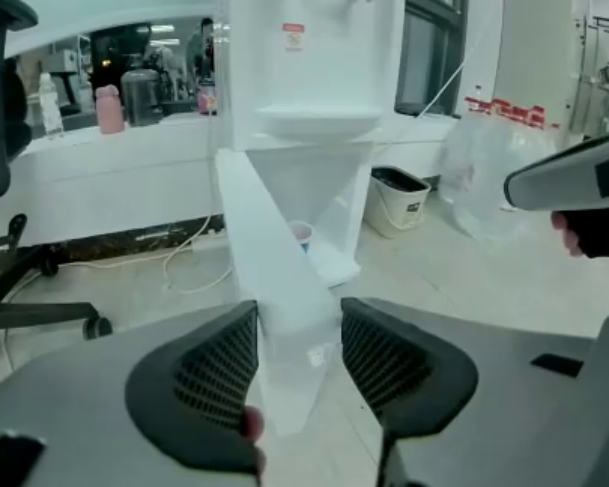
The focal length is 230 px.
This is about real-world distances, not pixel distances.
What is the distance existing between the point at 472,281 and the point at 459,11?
158.4 centimetres

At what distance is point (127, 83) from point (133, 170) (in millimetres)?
282

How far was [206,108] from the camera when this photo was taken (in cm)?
58.7

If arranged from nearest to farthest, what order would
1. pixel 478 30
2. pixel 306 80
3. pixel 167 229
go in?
pixel 306 80
pixel 167 229
pixel 478 30

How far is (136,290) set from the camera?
1.771ft

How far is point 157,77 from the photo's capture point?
1.631 ft

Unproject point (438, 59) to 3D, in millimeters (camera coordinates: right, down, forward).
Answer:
(935, -1179, 1075)

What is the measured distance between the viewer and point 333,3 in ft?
0.729

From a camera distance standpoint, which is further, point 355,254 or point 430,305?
point 355,254

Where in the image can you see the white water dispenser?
[316,5]

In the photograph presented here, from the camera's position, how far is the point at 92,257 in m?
0.575

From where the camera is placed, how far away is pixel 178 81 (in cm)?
69.4

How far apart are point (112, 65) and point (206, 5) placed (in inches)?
18.14

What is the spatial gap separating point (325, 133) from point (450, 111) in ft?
4.739

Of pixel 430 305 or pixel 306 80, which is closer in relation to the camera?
pixel 306 80

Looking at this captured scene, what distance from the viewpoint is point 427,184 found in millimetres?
720

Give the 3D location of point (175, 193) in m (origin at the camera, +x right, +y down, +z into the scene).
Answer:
(-0.375, -0.133, 0.586)

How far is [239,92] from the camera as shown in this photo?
24.0cm
